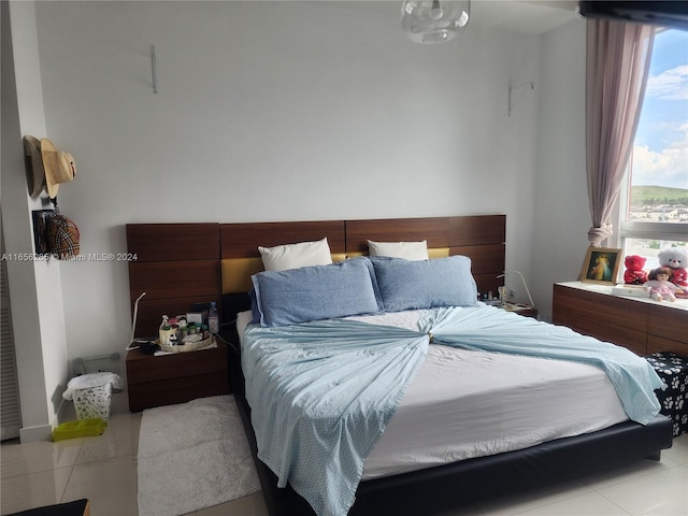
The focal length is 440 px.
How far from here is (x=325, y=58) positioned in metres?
3.28

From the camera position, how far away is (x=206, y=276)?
3.09 meters

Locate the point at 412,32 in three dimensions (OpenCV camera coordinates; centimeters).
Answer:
(28, -92, 179)

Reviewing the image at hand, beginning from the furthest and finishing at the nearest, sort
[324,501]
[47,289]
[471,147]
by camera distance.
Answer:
1. [471,147]
2. [47,289]
3. [324,501]

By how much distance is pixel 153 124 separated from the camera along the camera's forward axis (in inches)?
116

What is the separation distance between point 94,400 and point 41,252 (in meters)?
0.91

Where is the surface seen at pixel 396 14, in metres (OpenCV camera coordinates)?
(0.41, -1.90, 3.41)

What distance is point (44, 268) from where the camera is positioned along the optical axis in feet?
8.32

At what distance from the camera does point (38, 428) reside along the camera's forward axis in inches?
95.7

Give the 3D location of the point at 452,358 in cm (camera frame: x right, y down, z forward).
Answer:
(52, 48, 210)

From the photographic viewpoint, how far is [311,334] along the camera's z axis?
246 cm

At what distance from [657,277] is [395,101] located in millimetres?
2230

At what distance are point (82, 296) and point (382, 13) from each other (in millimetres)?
2989

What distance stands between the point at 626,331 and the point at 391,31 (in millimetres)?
2741

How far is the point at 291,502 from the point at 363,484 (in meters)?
0.26

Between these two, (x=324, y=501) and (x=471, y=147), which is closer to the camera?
(x=324, y=501)

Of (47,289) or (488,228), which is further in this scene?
(488,228)

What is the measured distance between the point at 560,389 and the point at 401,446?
2.47 ft

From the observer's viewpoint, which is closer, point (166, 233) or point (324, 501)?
point (324, 501)

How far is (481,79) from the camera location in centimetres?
371

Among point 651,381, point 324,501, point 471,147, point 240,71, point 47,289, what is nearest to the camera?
point 324,501

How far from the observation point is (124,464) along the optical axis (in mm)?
2197

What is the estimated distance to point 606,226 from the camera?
3279 millimetres
